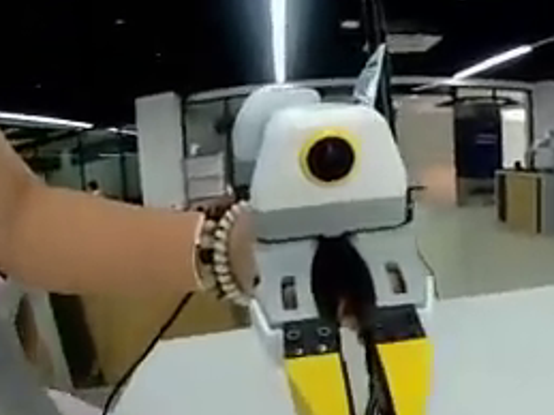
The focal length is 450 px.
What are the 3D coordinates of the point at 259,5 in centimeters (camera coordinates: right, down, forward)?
(-26.5, -204.6, 427.6)

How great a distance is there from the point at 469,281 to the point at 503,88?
11.235 feet

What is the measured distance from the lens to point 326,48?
556.3 cm

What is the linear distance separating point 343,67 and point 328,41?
0.46 meters

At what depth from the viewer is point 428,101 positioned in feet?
18.15

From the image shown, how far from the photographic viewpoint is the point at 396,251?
21.2 centimetres

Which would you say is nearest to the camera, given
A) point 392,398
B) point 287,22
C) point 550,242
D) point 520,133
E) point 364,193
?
point 392,398

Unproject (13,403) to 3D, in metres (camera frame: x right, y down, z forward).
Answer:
(-0.246, 0.152, 0.329)

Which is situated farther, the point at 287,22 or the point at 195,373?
the point at 287,22

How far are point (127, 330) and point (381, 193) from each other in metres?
2.06

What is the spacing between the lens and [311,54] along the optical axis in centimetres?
569.7

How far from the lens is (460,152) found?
213.43 inches

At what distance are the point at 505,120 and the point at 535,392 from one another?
5873mm

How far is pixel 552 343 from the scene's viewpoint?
447 millimetres

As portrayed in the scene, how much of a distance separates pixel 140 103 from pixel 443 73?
4.09 metres

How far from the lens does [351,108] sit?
0.21m

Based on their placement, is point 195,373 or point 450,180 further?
point 450,180

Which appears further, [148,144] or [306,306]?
[148,144]

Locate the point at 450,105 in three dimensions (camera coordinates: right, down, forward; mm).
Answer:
(2148, -1383, 5469)

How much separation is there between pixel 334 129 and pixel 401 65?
581.8 cm

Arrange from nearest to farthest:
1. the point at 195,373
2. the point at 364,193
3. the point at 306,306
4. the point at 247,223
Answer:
the point at 306,306, the point at 364,193, the point at 247,223, the point at 195,373

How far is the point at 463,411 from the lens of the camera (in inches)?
13.64

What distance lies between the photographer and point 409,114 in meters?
5.57
